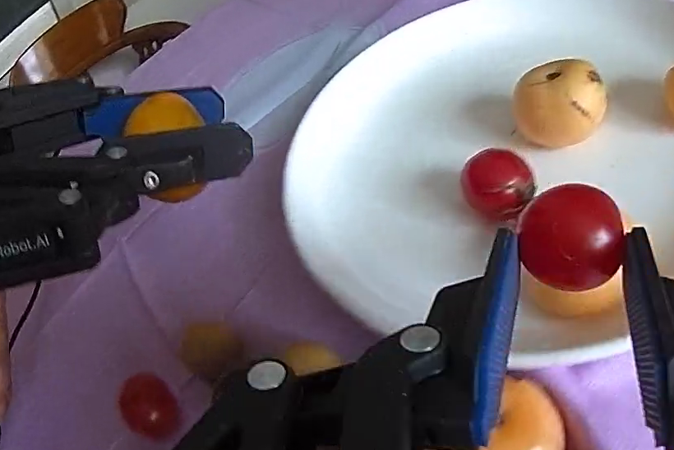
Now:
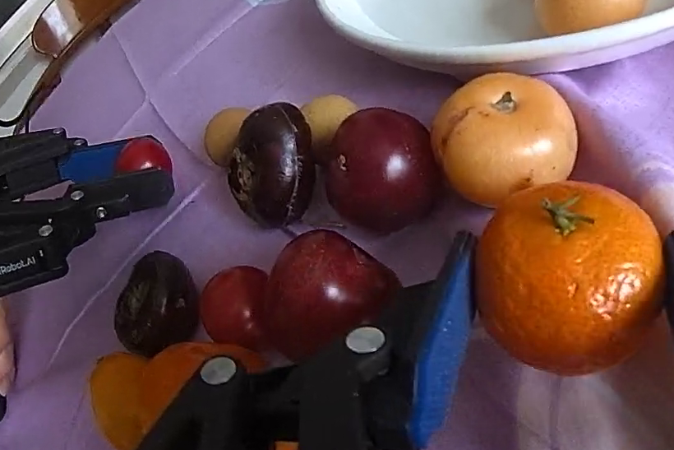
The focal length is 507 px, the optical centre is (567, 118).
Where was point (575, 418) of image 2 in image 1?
out of view
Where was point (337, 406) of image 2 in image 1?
on the gripper
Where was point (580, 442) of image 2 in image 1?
out of view
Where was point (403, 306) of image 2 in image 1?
on the gripper
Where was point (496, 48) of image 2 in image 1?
hidden
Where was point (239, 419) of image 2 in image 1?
on the gripper
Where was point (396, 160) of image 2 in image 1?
out of view
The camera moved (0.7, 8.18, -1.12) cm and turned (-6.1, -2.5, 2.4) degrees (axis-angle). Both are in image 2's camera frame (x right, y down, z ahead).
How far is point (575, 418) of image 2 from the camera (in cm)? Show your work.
In image 1: out of view, so can't triangulate
Depth by eye: about 11.5 cm
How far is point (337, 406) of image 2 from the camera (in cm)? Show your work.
In image 1: it moves with the camera, so can't triangulate
Depth by eye: about 5.8 cm
